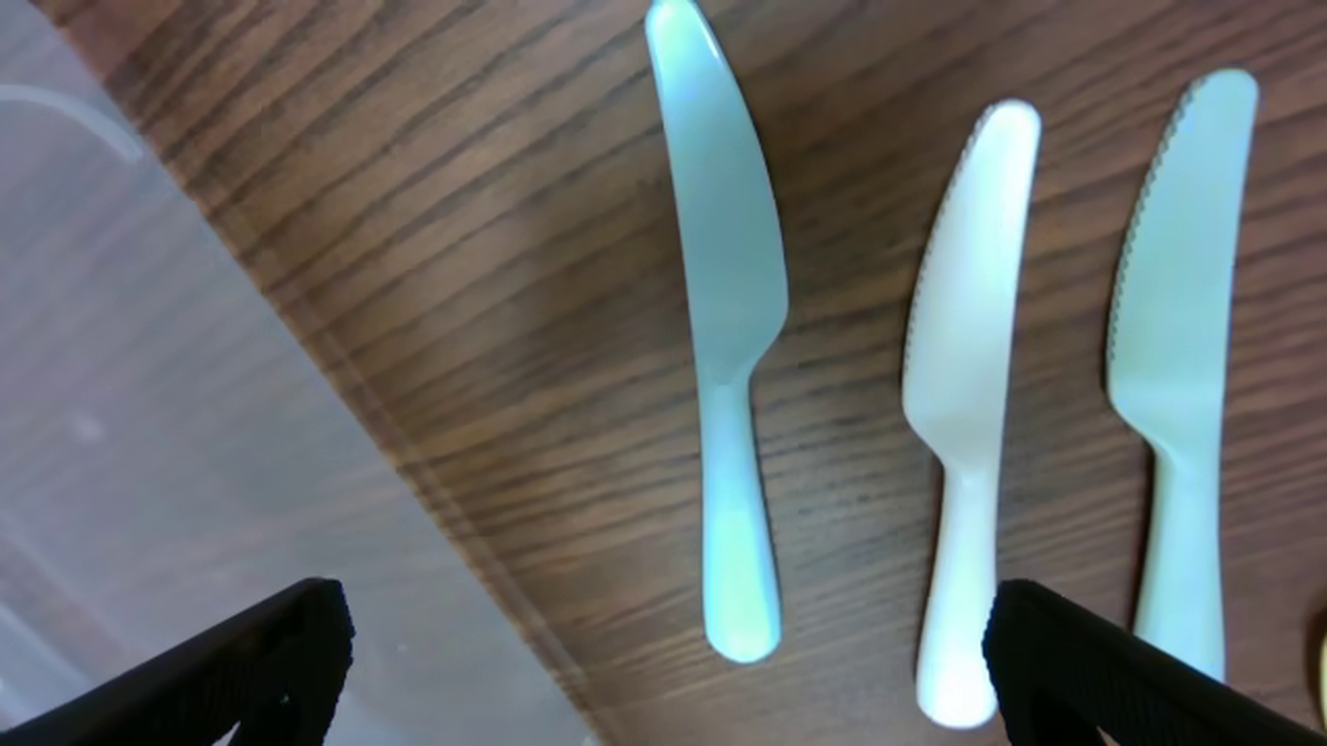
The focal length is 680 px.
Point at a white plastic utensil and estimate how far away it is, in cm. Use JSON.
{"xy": [961, 322], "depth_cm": 15.2}
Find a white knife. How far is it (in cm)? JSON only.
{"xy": [1168, 338], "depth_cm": 14.9}
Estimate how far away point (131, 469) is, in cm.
20.0
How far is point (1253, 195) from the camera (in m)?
0.136
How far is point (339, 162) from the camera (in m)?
0.153
